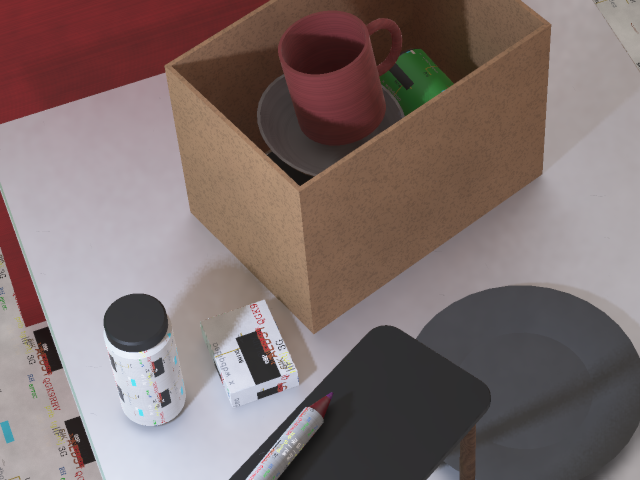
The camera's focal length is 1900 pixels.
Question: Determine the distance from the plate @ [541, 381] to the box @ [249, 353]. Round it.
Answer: 0.3 m

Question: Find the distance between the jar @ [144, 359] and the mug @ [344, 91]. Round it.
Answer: 0.3 m

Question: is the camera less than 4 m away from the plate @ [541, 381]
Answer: yep

